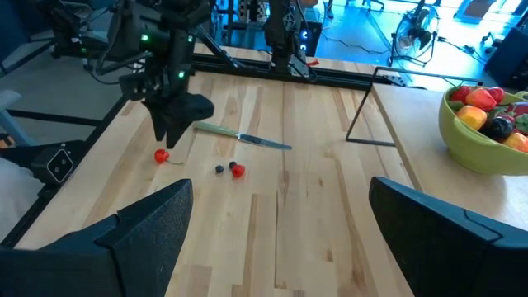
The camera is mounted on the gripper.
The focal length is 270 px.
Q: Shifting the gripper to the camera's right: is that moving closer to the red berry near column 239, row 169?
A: no
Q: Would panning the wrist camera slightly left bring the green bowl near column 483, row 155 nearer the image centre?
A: no
